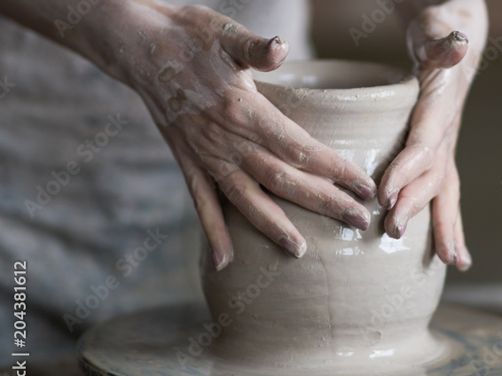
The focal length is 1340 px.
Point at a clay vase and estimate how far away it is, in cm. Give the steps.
Pixel: (339, 257)
Endpoints: (315, 374), (357, 63)
Span in pixels = √((357 - 315)² + (374 - 63)²) = 314 px
True span ≈ 17.7 cm
Distance = focal length · true span / span in pixels = 1340 · 17.7 / 314 = 75.5 cm
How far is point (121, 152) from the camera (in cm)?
99.3
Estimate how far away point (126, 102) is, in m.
0.985
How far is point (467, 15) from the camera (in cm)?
85.5
